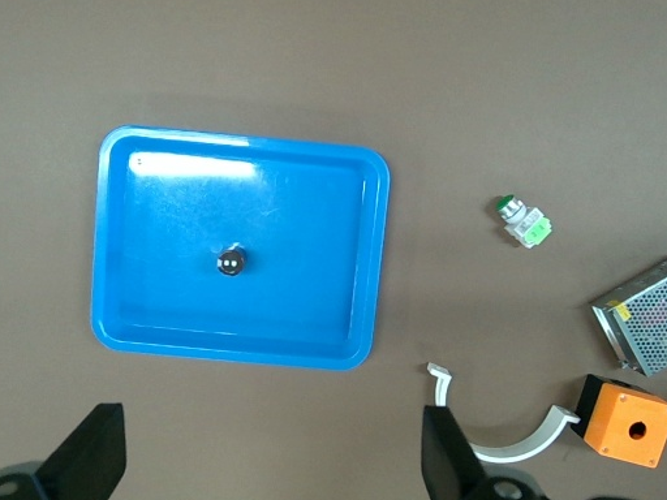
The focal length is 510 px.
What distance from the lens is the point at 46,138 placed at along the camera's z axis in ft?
1.882

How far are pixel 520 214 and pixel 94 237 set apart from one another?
505 millimetres

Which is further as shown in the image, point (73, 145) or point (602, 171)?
point (602, 171)

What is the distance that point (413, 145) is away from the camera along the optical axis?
0.607 metres

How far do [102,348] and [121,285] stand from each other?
0.273 feet

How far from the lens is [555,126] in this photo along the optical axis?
24.34 inches

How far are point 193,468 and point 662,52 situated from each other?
767 mm

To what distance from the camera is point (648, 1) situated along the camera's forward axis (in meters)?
0.609

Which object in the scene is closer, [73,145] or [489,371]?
[73,145]

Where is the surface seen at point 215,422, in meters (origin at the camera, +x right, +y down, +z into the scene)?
(-0.149, 0.217, 0.628)

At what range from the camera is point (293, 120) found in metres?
0.594

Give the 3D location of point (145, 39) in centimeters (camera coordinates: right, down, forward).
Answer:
(-21.9, -24.5, 57.0)

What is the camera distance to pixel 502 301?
638mm

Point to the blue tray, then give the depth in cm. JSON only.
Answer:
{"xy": [145, 331], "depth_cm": 60.2}

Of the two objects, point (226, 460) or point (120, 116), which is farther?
point (226, 460)

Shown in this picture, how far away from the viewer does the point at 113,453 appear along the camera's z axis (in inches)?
5.54

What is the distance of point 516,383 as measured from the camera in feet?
2.140

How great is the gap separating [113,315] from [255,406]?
20.7 centimetres
